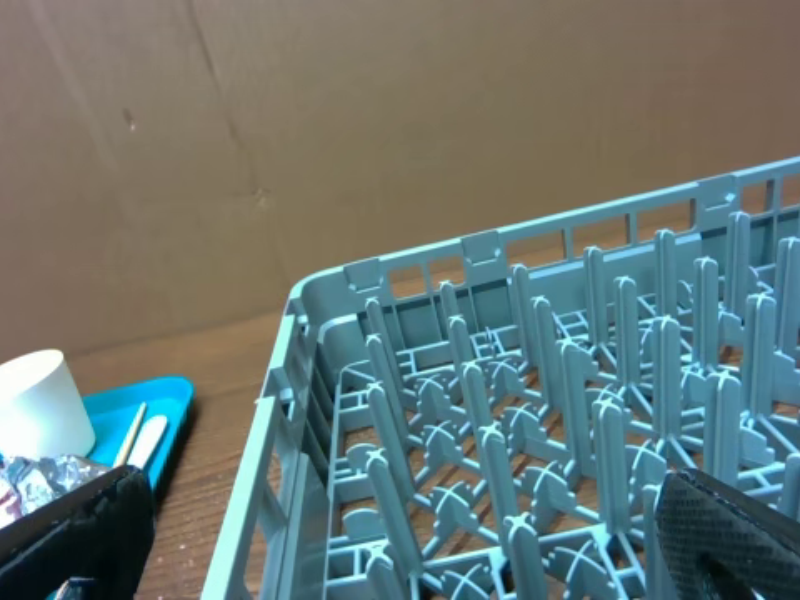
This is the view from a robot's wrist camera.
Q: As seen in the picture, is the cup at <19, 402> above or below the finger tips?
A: above
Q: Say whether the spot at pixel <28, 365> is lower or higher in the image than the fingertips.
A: higher
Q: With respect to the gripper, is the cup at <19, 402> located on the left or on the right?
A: left
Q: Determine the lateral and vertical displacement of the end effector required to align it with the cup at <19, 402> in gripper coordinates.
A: 28.1 centimetres to the left / 15.9 centimetres down
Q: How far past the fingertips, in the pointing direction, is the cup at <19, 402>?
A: about 24.7 centimetres
